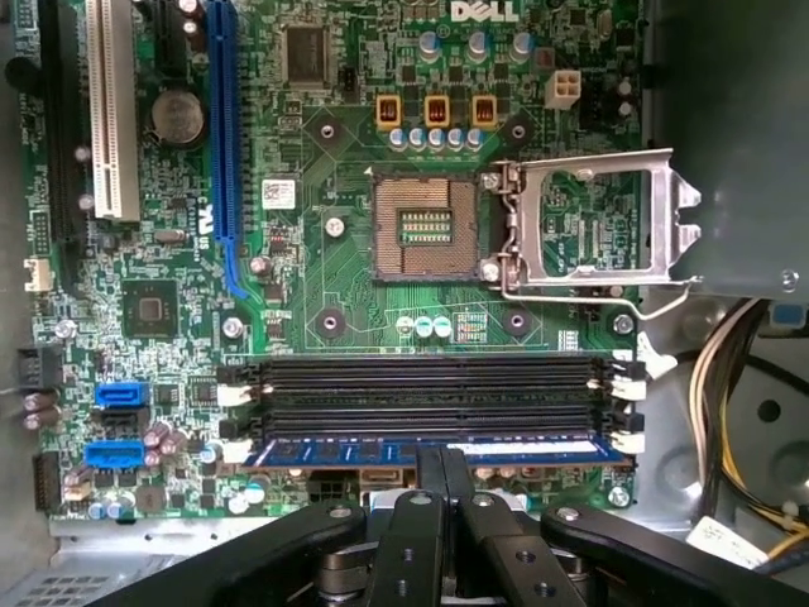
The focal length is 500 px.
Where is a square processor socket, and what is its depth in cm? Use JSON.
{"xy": [425, 215], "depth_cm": 19.8}
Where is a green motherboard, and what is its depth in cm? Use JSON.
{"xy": [381, 108], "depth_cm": 19.2}
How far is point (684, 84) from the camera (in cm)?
18.5
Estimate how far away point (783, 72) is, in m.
0.138
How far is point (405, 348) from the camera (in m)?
0.202
